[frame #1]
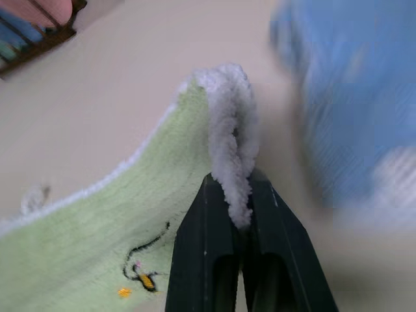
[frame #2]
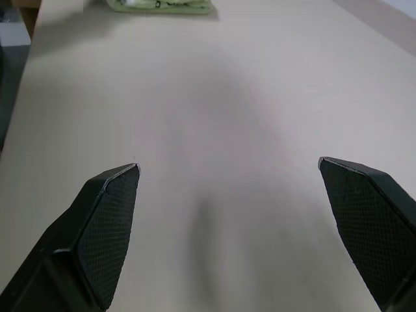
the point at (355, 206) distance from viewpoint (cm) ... 7.8
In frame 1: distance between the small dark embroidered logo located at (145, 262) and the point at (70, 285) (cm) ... 6.1
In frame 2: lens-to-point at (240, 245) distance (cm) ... 15.7
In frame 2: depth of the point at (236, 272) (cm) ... 14.6
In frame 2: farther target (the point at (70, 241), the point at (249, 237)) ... point at (249, 237)
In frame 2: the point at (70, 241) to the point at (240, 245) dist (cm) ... 11.9
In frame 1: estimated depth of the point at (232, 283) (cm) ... 6.2
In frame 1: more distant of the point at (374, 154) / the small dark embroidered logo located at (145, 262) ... small dark embroidered logo located at (145, 262)
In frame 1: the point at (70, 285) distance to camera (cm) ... 16.1
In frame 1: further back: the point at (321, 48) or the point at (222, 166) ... point at (321, 48)
